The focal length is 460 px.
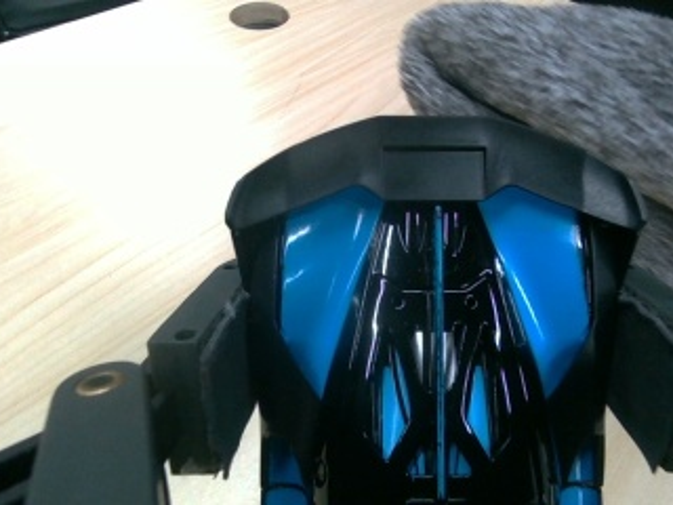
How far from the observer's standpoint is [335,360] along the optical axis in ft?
0.246

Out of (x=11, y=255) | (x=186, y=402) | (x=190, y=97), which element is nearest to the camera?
(x=186, y=402)

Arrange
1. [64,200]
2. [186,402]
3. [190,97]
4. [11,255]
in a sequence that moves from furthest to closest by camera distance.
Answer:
[190,97], [64,200], [11,255], [186,402]

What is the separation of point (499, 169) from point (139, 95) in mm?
311

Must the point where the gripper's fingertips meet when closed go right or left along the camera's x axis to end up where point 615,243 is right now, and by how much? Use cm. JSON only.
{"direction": "right", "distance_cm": 2.5}

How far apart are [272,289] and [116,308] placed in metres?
0.172

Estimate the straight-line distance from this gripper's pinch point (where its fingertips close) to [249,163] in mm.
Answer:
195

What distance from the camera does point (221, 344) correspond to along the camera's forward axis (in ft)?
0.229

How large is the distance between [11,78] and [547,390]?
15.34 inches

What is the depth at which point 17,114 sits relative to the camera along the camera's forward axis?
30.7 cm

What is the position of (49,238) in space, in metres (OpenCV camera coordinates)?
(-0.145, -0.007, 0.246)

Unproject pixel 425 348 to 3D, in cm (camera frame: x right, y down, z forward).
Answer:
(1.4, 1.5, 7.2)

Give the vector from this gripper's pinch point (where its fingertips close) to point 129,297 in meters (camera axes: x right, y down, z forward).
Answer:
(-0.117, 0.014, 0.113)

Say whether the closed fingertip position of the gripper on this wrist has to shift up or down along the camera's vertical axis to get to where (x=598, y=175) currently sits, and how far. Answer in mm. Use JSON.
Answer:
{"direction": "up", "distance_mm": 20}

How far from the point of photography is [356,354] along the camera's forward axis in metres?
0.074

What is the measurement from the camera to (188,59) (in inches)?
13.79

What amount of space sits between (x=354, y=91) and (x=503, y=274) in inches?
11.24

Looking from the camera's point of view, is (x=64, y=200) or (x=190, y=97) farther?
(x=190, y=97)

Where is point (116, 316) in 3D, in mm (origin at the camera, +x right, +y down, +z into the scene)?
(-100, 29, 219)

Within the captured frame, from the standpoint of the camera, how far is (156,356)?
6.7 cm

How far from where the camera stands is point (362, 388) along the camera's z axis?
0.074 m

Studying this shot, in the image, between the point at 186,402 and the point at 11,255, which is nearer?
the point at 186,402

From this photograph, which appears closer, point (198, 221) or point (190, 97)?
point (198, 221)

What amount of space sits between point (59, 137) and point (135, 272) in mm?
122

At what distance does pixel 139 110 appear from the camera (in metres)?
0.312

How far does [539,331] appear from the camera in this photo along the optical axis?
0.069 meters
